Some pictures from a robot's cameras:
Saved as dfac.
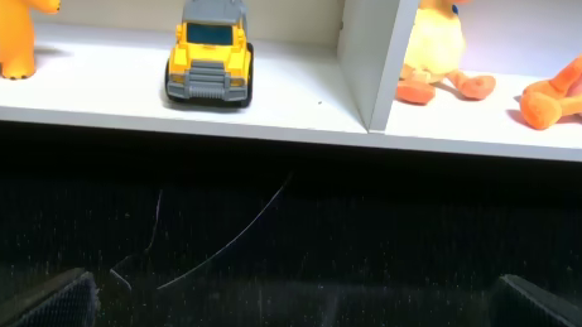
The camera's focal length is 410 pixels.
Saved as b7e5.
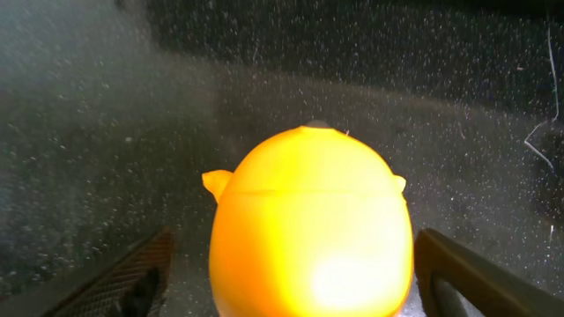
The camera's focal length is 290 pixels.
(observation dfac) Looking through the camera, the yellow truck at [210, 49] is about 0.285 m away.
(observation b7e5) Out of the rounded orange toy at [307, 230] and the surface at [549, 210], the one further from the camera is the surface at [549, 210].
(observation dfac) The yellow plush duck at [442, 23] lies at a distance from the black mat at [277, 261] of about 0.238 m.
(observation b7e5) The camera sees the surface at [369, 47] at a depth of 0.234 m.
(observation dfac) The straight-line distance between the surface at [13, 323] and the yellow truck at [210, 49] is 0.241 m.
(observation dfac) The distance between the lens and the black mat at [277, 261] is 0.314 m.
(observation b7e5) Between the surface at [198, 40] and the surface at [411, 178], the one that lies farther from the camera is the surface at [198, 40].
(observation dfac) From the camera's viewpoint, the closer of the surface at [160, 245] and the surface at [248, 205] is the surface at [160, 245].
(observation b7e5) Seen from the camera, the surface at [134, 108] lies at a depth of 0.229 m.
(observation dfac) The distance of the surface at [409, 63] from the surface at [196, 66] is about 0.180 m.
